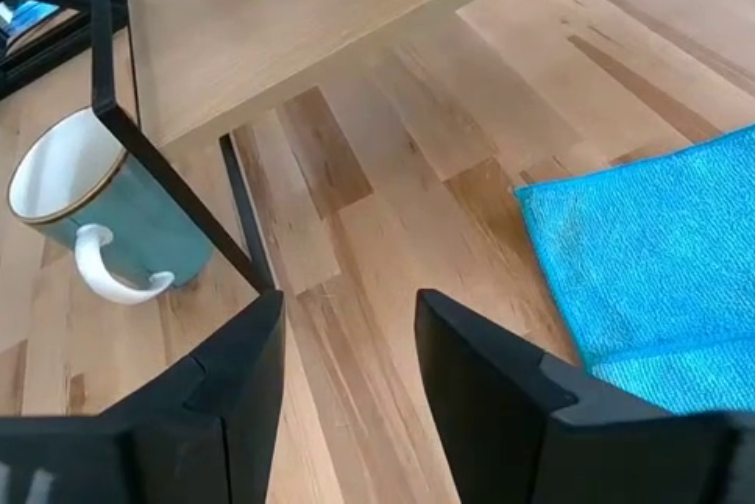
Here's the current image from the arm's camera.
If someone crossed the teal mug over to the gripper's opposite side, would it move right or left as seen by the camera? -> right
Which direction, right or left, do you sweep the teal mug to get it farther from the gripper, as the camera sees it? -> left
